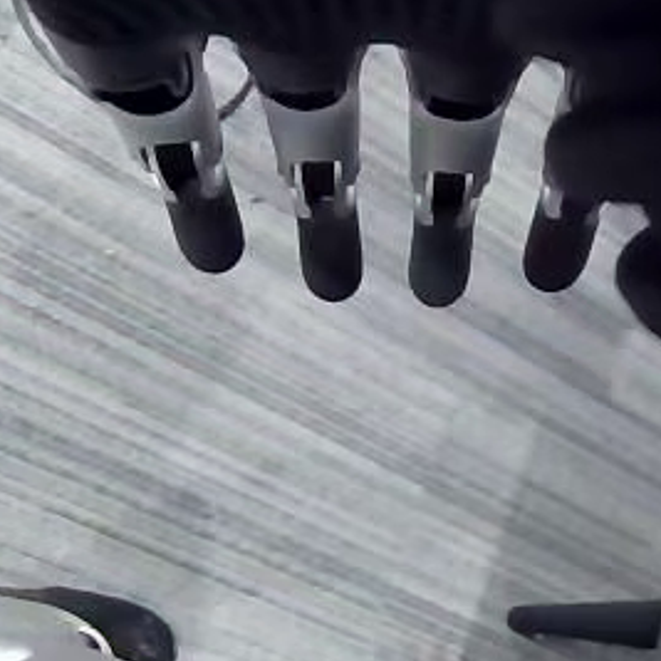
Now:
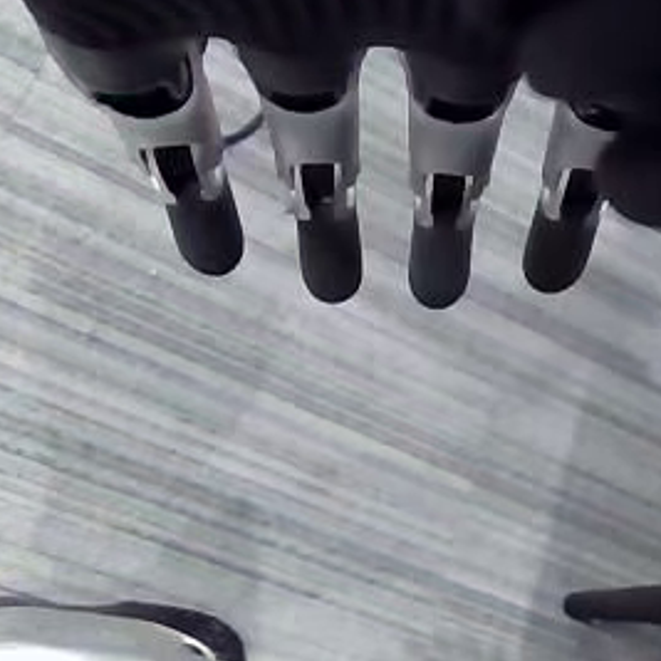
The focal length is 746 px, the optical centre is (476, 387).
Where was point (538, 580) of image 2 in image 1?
[484, 591]
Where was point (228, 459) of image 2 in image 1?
[173, 447]
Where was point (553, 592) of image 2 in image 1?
[498, 605]
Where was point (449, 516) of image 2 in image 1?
[397, 520]
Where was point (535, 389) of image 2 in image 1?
[494, 399]
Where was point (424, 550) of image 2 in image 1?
[369, 554]
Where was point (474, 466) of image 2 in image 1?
[426, 472]
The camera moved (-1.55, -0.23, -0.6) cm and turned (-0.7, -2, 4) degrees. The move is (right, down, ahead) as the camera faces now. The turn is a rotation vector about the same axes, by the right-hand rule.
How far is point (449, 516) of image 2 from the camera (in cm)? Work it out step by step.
Match in image 1: (397, 520)
Lens distortion: small
Corrected for the turn = (397, 520) rotated by (0.7, 2, -4) degrees = (432, 515)
Shift in x = 432 - 449 = -17 px
Pixels from centre = 432 - 476 = -44 px
Depth = (focal length * move right - pixels from centre * move ahead) / shift = (746 * (-1.55) - (-44) * (-0.6)) / (-17) = (-1156.3 - 26.4) / (-17) = -1182.7 / (-17) = 69.6 cm
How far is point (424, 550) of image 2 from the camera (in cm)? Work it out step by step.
Match in image 1: (369, 554)
Lens distortion: small
Corrected for the turn = (369, 554) rotated by (0.7, 2, -4) degrees = (407, 550)
Shift in x = 407 - 424 = -17 px
Pixels from centre = 407 - 476 = -69 px
Depth = (focal length * move right - pixels from centre * move ahead) / shift = (746 * (-1.55) - (-69) * (-0.6)) / (-17) = (-1156.3 - 41.4) / (-17) = -1197.7 / (-17) = 70.5 cm
